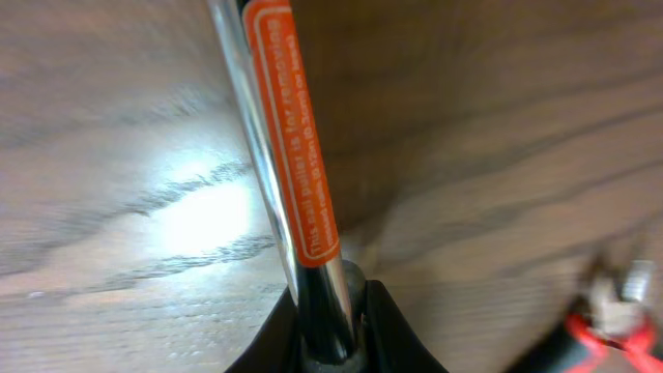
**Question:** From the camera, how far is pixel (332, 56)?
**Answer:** The depth is 7.7 centimeters.

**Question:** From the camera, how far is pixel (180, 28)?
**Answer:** The depth is 7.3 centimeters.

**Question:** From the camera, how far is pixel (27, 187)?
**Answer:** The depth is 8.9 centimeters.

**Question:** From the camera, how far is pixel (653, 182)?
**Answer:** The depth is 9.8 centimeters.

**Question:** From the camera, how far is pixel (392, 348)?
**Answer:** The depth is 5.8 centimeters.

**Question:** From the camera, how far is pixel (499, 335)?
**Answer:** The depth is 12.8 centimeters.

